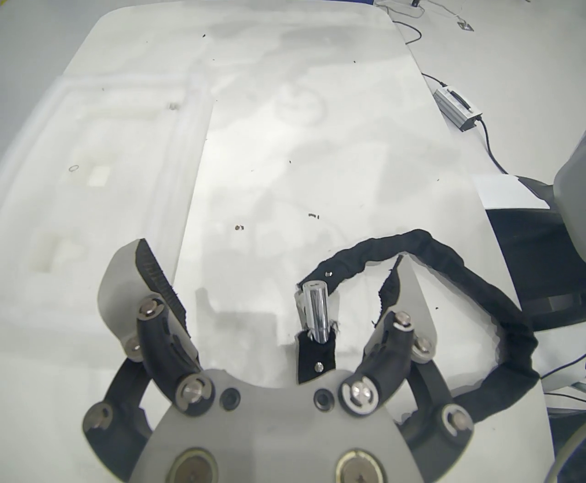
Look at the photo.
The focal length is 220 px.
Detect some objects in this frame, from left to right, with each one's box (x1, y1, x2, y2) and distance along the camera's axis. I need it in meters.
translucent white plastic lid: [0, 75, 212, 332], 0.223 m
black chain bicycle lock: [298, 230, 539, 423], 0.206 m
silver power adapter: [433, 86, 482, 132], 1.089 m

